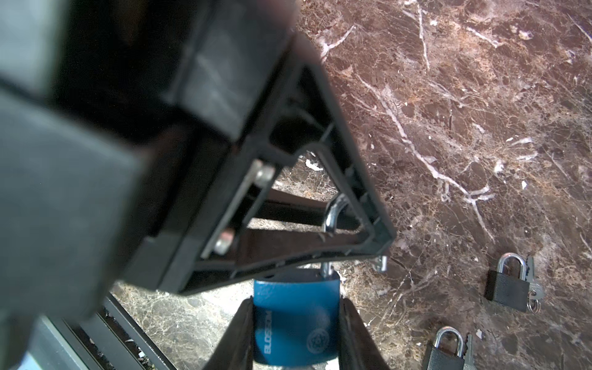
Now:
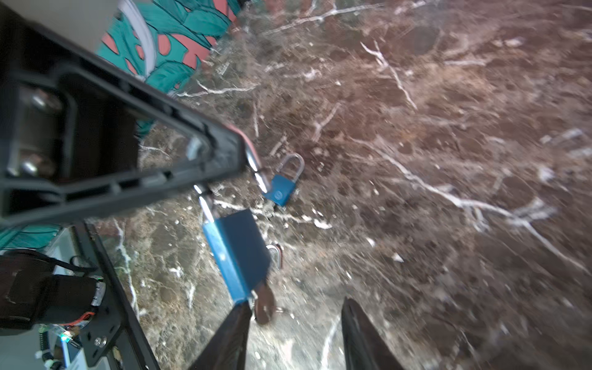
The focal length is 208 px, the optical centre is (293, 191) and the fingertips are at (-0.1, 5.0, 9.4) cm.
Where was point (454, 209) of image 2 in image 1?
[431, 180]
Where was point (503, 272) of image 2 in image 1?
[448, 234]
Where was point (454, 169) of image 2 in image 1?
[441, 144]
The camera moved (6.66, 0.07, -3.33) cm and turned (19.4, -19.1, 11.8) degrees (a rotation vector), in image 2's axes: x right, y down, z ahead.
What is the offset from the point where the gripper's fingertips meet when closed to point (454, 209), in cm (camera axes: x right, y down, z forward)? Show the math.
In image 1: (431, 180)
Lens distortion: small
Corrected for the turn = (431, 180) rotated by (-19.4, 19.1, -11.8) degrees = (570, 212)
Parallax in x = 570 - 454 = 116 px
Pixels from centre = 570 - 293 = 277 px
Depth = (focal length × move right - pixels from centre × move ahead) / parallax = (208 × 6.66 - 277 × (-3.33)) / 116 = (1385.28 - (-922.41)) / 116 = 2307.69 / 116 = 19.9 cm
Right of the camera ≈ 15.5 cm
Down from the camera ≈ 1.6 cm
From the fingertips = (right, down, depth) - fingertips = (15.5, 1.6, 19.9) - (-0.1, 5.0, 9.4) = (15.6, -3.4, 10.5) cm
Would the fingertips close on that exact spot? no
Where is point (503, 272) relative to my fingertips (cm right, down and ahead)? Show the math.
In image 1: (448, 234)
Lens distortion: small
Corrected for the turn = (448, 234) rotated by (-19.4, 19.1, -11.8) degrees = (662, 292)
Parallax in x = 662 - 503 = 159 px
Pixels from centre = 662 - 293 = 369 px
Depth = (focal length × move right - pixels from centre × move ahead) / parallax = (208 × 6.66 - 369 × (-3.33)) / 159 = (1385.28 - (-1228.77)) / 159 = 2614.05 / 159 = 16.4 cm
Right of the camera ≈ 16.7 cm
Down from the camera ≈ 6.0 cm
From the fingertips = (right, down, depth) - fingertips = (16.7, 6.0, 16.4) - (-0.1, 5.0, 9.4) = (16.8, 1.0, 7.0) cm
Would the fingertips close on that exact spot? no
